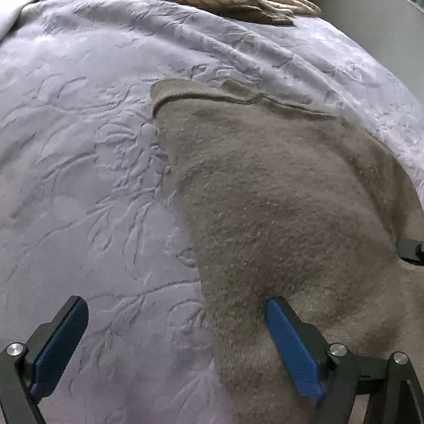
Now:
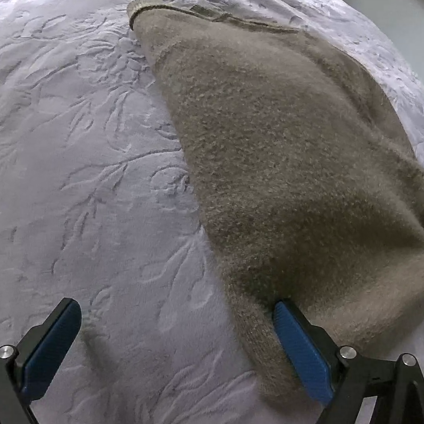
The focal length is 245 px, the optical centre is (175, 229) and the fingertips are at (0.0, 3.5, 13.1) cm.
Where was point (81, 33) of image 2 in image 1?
[102, 109]
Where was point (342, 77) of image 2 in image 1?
[372, 184]
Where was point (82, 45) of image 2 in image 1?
[101, 129]
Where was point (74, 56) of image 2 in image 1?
[92, 144]
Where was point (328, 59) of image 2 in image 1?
[361, 159]
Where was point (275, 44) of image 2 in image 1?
[310, 139]
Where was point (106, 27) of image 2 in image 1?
[129, 105]
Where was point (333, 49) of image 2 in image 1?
[366, 138]
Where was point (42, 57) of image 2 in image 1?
[58, 134]
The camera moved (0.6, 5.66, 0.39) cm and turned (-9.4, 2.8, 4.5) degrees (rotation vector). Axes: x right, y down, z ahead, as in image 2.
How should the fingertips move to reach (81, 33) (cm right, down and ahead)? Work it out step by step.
In image 1: (102, 109)
Lens distortion: too large to triangulate
Estimated depth ≈ 15.9 cm
Right of the camera ≈ -8.7 cm
Down from the camera ≈ -18.2 cm
From the fingertips = (right, down, depth) - fingertips = (-8.7, -18.2, 15.9) - (0.0, 3.5, 13.1) = (-8.7, -21.7, 2.8) cm
Between the fingers? no
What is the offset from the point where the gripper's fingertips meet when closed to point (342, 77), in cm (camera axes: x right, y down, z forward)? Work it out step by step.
In image 1: (372, 184)
Lens distortion: too large to triangulate
Estimated depth ≈ 13.8 cm
Right of the camera ≈ 13.9 cm
Down from the camera ≈ -12.7 cm
From the fingertips = (right, down, depth) - fingertips = (13.9, -12.7, 13.8) - (0.0, 3.5, 13.1) = (13.9, -16.2, 0.7) cm
Between the fingers? no
